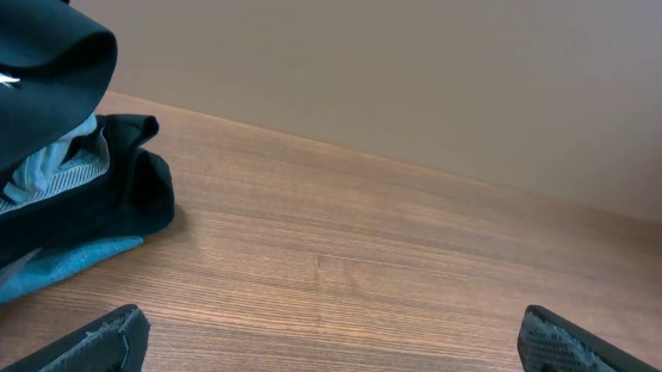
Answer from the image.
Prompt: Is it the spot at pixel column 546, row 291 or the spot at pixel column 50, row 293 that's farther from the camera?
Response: The spot at pixel column 546, row 291.

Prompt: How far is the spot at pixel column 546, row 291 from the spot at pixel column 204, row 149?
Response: 45 centimeters.

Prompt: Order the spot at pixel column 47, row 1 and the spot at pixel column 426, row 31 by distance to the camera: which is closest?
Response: The spot at pixel column 47, row 1.

